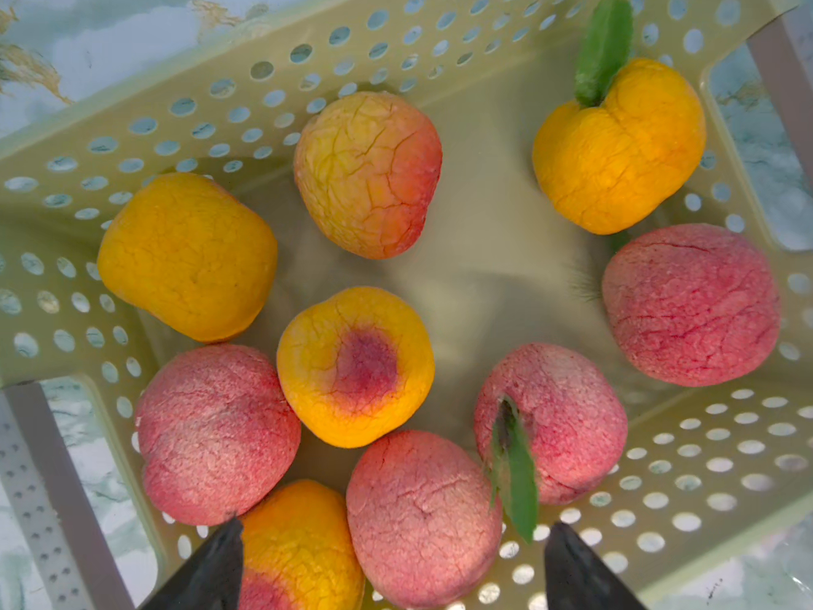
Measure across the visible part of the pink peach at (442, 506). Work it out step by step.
True size ≈ 6.1 cm
Edge pixels: (354, 551), (490, 482)
Size in pixels = √((490 − 354)² + (551 − 482)²) = 153 px
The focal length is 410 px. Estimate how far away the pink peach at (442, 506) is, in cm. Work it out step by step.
Distance from the camera = focal length × true size ÷ size in pixels = 410 × 6.1 ÷ 153 = 16.3 cm
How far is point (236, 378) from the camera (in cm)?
16.9
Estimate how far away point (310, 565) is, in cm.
16.0
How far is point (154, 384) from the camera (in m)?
0.17
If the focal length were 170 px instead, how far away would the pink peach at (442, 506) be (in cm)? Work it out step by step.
Distance from the camera = focal length × true size ÷ size in pixels = 170 × 6.1 ÷ 153 = 6.8 cm
